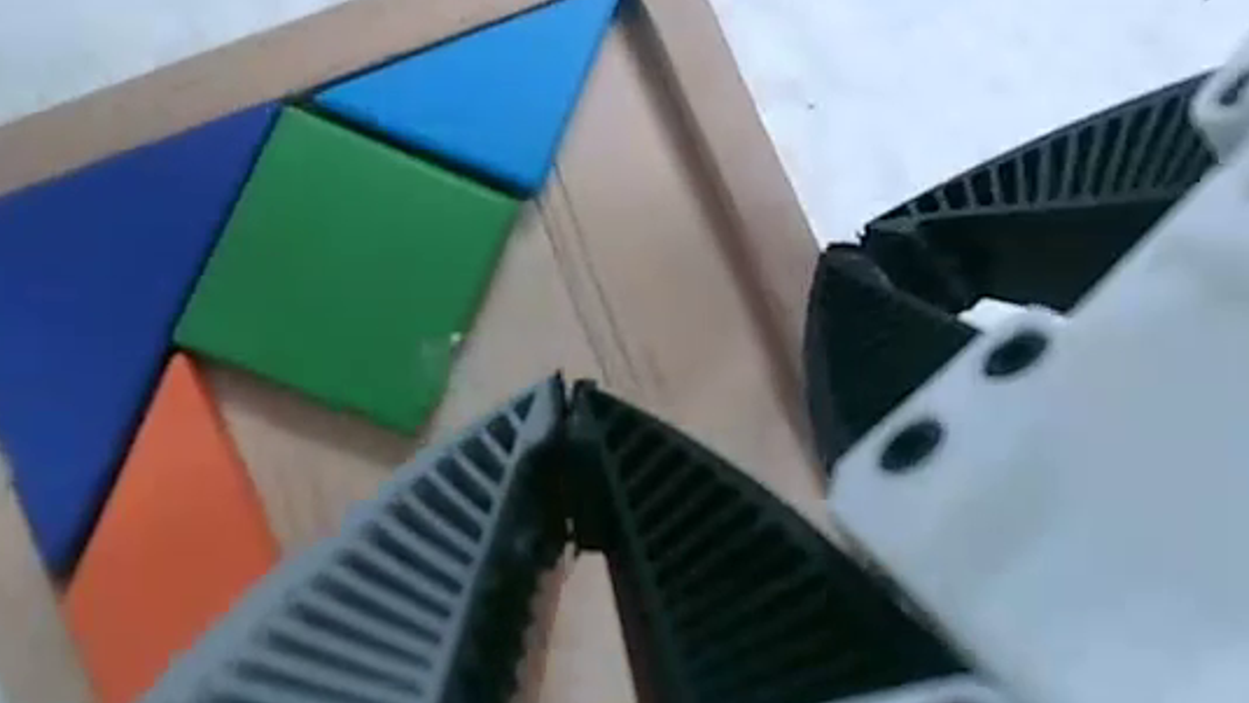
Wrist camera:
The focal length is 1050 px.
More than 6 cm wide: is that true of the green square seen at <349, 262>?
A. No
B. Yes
A. No
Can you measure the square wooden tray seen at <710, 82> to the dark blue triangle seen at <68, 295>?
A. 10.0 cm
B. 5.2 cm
A. 10.0 cm
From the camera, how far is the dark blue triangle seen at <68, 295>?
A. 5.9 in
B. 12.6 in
A. 5.9 in
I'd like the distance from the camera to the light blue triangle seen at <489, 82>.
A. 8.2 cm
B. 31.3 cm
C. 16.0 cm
C. 16.0 cm
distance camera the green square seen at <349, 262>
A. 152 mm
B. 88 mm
A. 152 mm
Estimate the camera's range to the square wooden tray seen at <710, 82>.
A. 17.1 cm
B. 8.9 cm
A. 17.1 cm
